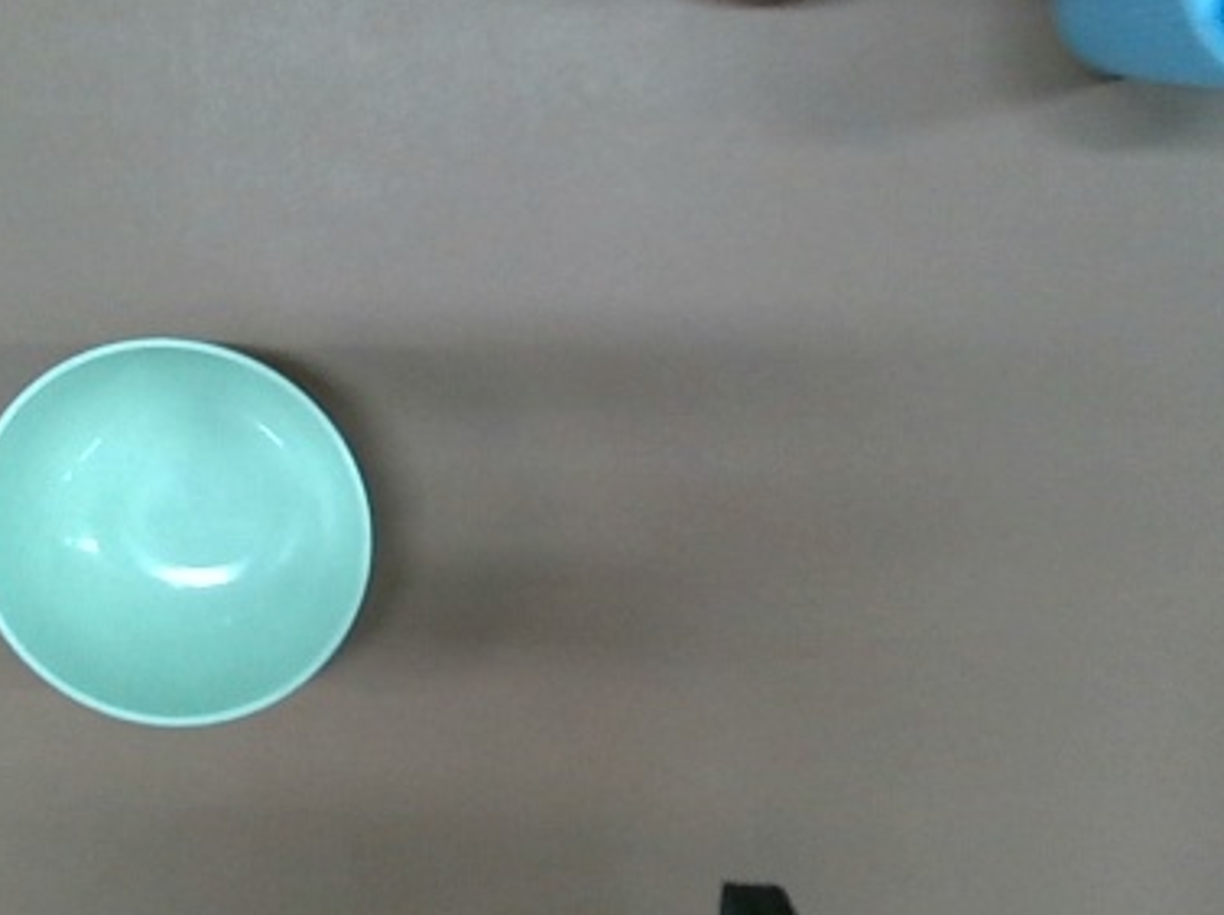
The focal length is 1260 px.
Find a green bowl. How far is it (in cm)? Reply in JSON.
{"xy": [163, 504], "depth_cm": 46.5}
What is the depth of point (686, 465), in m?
0.46
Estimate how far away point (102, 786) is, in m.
0.50
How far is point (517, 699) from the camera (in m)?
0.49
